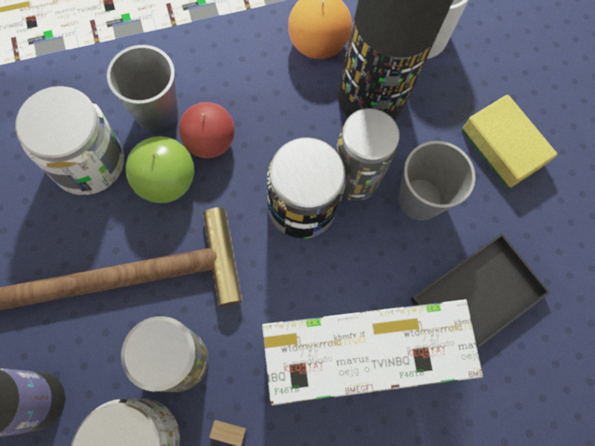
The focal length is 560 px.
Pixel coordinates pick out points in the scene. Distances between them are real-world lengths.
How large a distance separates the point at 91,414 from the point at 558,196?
58.1 cm

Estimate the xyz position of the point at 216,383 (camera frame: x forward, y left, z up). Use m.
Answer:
(0.613, 0.088, -0.176)

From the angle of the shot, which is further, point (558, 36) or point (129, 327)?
point (558, 36)

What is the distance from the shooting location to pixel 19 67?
715mm

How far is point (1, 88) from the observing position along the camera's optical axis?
27.77 inches

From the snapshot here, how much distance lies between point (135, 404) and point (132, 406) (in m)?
0.016

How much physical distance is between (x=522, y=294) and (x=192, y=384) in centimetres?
38.8

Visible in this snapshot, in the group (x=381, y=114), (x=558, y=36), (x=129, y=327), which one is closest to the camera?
(x=381, y=114)

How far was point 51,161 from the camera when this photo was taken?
577 millimetres

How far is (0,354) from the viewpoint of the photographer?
2.008 feet

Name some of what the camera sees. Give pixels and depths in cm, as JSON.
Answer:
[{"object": "box", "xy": [370, 351], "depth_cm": 40.7}, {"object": "cup", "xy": [143, 83], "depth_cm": 67.5}, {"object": "jar", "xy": [305, 187], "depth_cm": 56.3}]

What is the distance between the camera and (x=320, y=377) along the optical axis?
40.1 centimetres

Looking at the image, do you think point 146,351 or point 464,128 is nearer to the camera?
point 146,351

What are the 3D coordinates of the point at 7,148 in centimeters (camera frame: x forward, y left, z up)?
(68.2, 35.3, 9.1)

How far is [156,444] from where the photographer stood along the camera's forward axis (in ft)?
1.637

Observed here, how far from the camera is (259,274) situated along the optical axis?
65.1 centimetres

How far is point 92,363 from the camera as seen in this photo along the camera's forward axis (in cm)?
61.4

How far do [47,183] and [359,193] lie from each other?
1.221 ft
